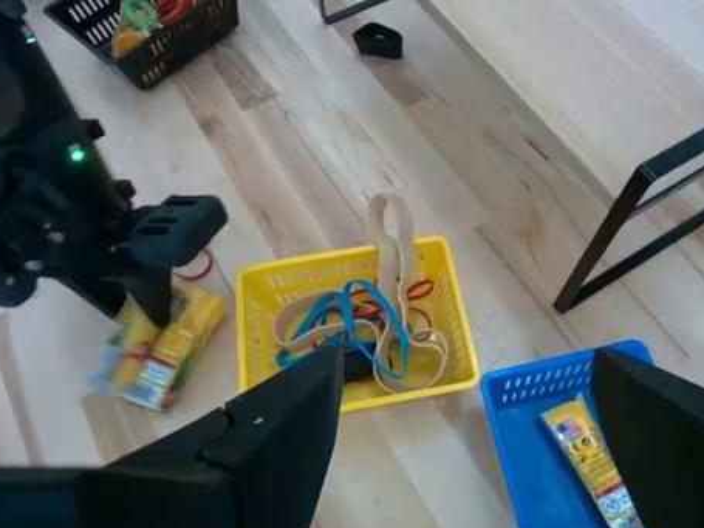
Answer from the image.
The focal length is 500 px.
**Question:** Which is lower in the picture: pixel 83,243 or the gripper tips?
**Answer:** the gripper tips

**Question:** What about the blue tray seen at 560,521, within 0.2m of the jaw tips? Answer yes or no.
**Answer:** no

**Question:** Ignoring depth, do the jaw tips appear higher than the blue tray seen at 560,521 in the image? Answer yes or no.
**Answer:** yes

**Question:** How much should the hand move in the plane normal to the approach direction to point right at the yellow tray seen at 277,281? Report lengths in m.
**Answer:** left: 0.117m; down: 0.075m

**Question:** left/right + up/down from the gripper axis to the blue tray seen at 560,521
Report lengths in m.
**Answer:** right: 0.082m; down: 0.211m

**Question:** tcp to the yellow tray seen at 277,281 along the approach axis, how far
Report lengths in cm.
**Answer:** roughly 25.0cm

